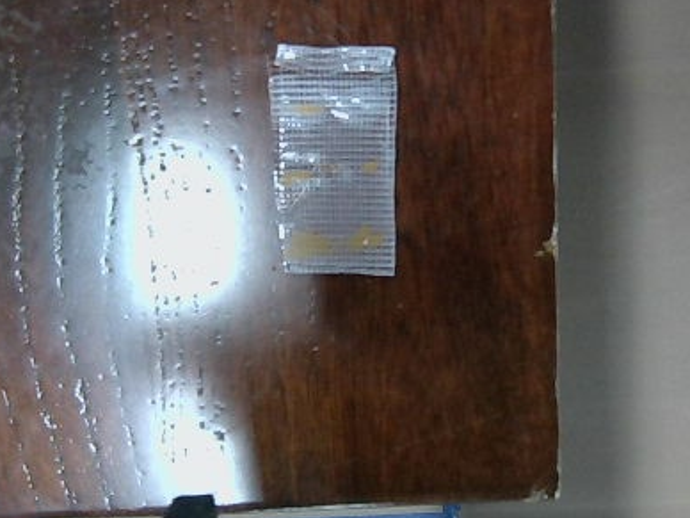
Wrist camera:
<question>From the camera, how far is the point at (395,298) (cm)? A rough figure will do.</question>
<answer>22</answer>
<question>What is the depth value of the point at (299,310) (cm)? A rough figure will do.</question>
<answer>23</answer>
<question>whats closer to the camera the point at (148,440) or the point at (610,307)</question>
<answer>point at (148,440)</answer>
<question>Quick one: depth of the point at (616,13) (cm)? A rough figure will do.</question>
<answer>39</answer>
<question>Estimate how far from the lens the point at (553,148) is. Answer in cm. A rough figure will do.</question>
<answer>21</answer>
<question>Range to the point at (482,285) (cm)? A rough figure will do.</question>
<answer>22</answer>
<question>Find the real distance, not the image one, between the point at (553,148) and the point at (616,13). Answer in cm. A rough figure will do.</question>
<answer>21</answer>
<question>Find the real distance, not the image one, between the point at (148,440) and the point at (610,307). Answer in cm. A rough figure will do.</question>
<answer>27</answer>
